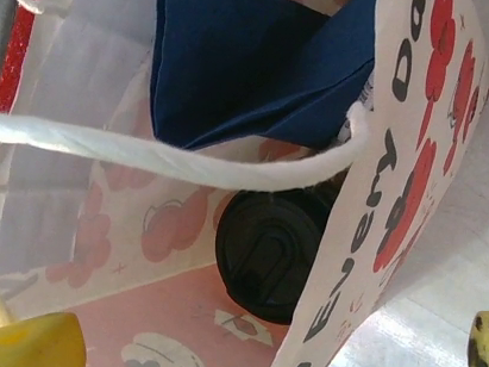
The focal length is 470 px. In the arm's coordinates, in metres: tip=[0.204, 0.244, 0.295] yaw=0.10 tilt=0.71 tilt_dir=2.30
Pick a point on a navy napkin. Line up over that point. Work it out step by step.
Navy napkin: pixel (248, 62)
Going straight down, the gripper lands at: (331, 304)
Error right in the image ≈ -0.056 m
Error up in the image ≈ 0.088 m
Image right, in the arm's axes = (cos(yaw), sin(yaw)) = (cos(0.10), sin(0.10)) = (0.995, 0.100)
Image up, in the arm's axes = (-sin(yaw), cos(yaw)) = (-0.100, 0.995)
Move = error right · image right + error up · image up = -0.056 · (0.995, 0.100) + 0.088 · (-0.100, 0.995) = (-0.065, 0.082) m
Goal = tip + move = (0.204, 0.244) + (-0.065, 0.082) = (0.139, 0.326) m
Distance to move = √((-0.065)² + 0.082²) = 0.105 m
Lined up before the move (within 0.02 m)? 0.105 ≥ 0.02, so no
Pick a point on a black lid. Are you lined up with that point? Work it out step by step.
Black lid: pixel (269, 235)
Going straight down, the gripper lands at: (331, 304)
Error right in the image ≈ -0.089 m
Error up in the image ≈ 0.008 m
Image right, in the arm's axes = (cos(yaw), sin(yaw)) = (cos(0.10), sin(0.10)) = (0.995, 0.100)
Image up, in the arm's axes = (-sin(yaw), cos(yaw)) = (-0.100, 0.995)
Move = error right · image right + error up · image up = -0.089 · (0.995, 0.100) + 0.008 · (-0.100, 0.995) = (-0.089, -0.001) m
Goal = tip + move = (0.204, 0.244) + (-0.089, -0.001) = (0.115, 0.243) m
Distance to move = √((-0.089)² + (-0.001)²) = 0.089 m
Lined up (within 0.02 m)? 0.089 ≥ 0.02, so no
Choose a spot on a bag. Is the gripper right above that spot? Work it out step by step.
Bag: pixel (105, 242)
Going straight down, the gripper lands at: (331, 304)
Error right in the image ≈ -0.152 m
Error up in the image ≈ 0.007 m
Image right, in the arm's axes = (cos(yaw), sin(yaw)) = (cos(0.10), sin(0.10)) = (0.995, 0.100)
Image up, in the arm's axes = (-sin(yaw), cos(yaw)) = (-0.100, 0.995)
Move = error right · image right + error up · image up = -0.152 · (0.995, 0.100) + 0.007 · (-0.100, 0.995) = (-0.152, -0.008) m
Goal = tip + move = (0.204, 0.244) + (-0.152, -0.008) = (0.052, 0.236) m
Distance to move = √((-0.152)² + (-0.008)²) = 0.152 m
Lined up (within 0.02 m)? 0.152 ≥ 0.02, so no
